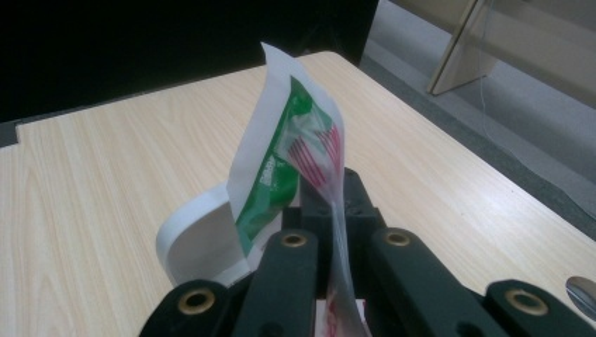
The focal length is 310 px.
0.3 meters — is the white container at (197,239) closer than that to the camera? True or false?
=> True
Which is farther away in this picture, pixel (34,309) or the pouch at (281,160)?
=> pixel (34,309)
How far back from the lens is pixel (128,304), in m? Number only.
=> 0.268
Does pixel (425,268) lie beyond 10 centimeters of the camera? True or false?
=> False
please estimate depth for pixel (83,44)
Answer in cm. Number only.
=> 65.6
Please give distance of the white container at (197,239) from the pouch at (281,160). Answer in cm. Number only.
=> 7.1
